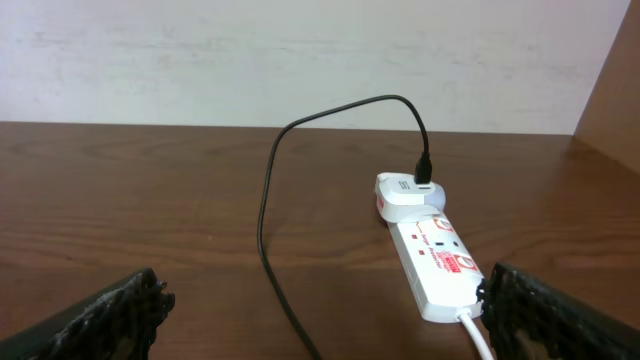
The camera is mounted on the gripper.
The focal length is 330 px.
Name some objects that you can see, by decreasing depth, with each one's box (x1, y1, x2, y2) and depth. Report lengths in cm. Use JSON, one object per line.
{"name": "black USB cable", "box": [257, 95, 432, 360], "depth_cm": 35.3}
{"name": "white plug adapter", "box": [375, 173, 483, 323], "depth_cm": 28.1}
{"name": "white power strip", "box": [388, 214, 483, 323], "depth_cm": 28.1}

